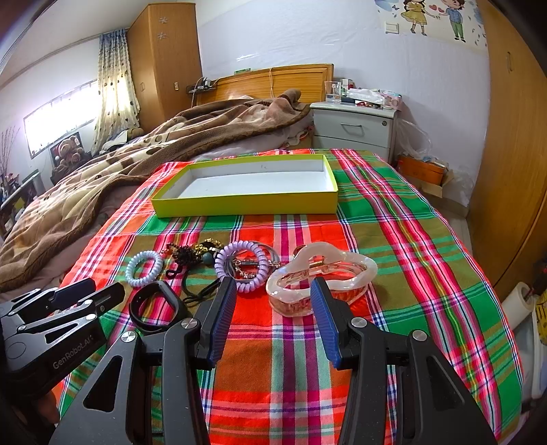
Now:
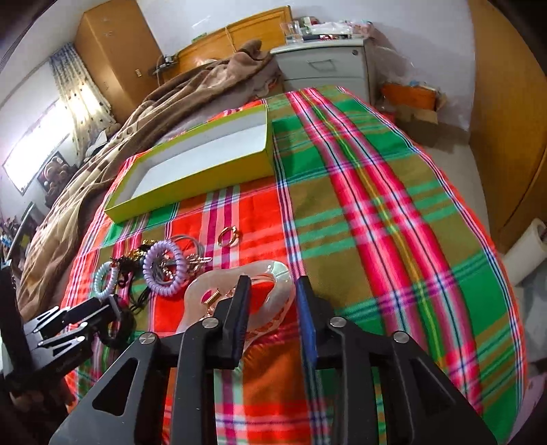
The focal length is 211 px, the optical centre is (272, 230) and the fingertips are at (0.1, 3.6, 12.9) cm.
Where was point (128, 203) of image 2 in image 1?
[180, 201]
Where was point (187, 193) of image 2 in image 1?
[250, 209]
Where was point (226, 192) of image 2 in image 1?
[293, 218]
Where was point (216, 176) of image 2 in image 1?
[283, 202]
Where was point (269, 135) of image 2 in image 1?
[334, 182]
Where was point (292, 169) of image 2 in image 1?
[350, 212]
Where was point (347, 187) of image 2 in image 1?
[393, 232]
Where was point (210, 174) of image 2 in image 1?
[277, 198]
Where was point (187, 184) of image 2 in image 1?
[251, 201]
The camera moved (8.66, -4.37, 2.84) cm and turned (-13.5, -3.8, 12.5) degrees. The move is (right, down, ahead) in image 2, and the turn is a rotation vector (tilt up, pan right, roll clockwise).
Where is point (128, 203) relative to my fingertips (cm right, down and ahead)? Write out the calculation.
Match in image 1: (180, 201)
Lens distortion: too large to triangulate
Depth by eye ≈ 24.1 cm
Right of the camera ≈ -19.9 cm
Down from the camera ≈ -3.7 cm
From the fingertips = (right, down, depth) − fingertips = (-19.9, -3.7, 24.1) − (0.1, 3.6, 12.9) = (-20.0, -7.3, 11.2) cm
Between the fingers? no
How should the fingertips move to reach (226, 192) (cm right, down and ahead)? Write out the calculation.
Match in image 1: (293, 218)
Lens distortion: small
Without the rotation = (293, 218) rotated by (13.5, 3.8, -12.5) degrees = (300, 160)
Shift in x = 300 − 226 = 74 px
Pixels from centre = 300 − 272 = 28 px
Depth = (focal length × move right − pixels from centre × move ahead) ÷ shift = (211 × 8.66 − 28 × 2.84) ÷ 74 = (1827.26 − 79.52) ÷ 74 = 1747.74 ÷ 74 = 23.6 cm
Right of the camera ≈ -5.3 cm
Down from the camera ≈ -4.3 cm
From the fingertips = (right, down, depth) − fingertips = (-5.3, -4.3, 23.6) − (0.1, 3.6, 12.9) = (-5.4, -7.9, 10.7) cm
Between the fingers? no
